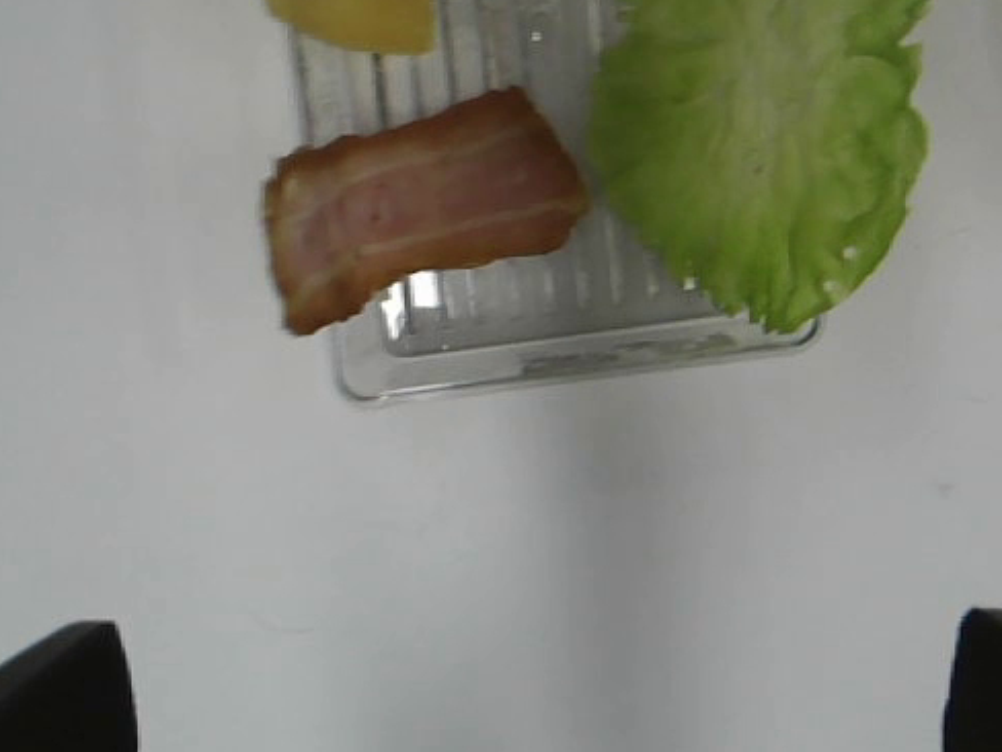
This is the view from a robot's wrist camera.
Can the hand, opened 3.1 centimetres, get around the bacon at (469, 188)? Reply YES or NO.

NO

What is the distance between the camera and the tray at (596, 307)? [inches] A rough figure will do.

12 inches

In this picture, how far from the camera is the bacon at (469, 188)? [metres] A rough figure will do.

0.31 metres

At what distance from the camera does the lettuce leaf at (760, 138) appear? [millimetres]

275 millimetres

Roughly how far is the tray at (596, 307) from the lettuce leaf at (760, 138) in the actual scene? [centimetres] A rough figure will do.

7 centimetres

